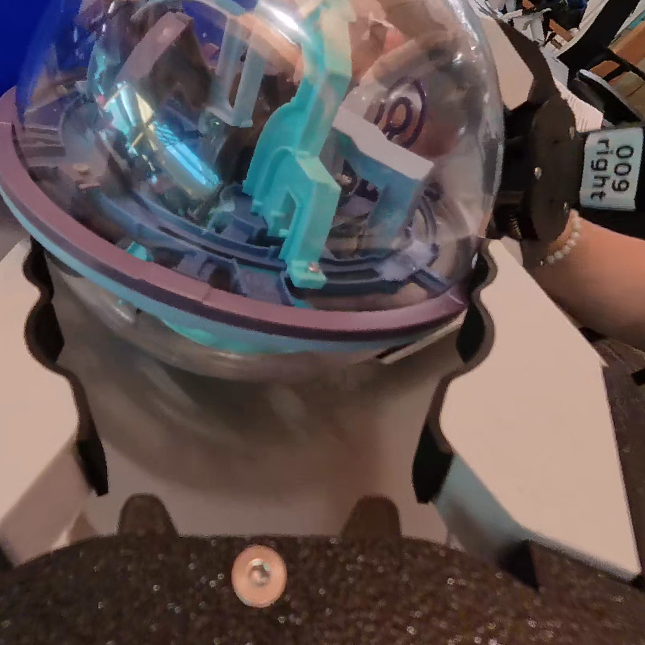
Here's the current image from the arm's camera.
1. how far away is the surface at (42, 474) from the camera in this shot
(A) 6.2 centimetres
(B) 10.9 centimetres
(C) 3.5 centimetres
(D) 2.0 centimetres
(A) 6.2 centimetres
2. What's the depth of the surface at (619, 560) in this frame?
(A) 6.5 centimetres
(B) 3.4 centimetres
(A) 6.5 centimetres
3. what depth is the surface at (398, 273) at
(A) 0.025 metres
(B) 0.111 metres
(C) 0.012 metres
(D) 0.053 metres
(B) 0.111 metres
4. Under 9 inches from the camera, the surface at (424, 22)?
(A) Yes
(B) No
(A) Yes
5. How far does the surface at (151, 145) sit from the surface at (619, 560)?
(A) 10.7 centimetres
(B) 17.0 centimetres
(A) 10.7 centimetres
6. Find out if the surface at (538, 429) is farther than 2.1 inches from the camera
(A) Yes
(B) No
(A) Yes
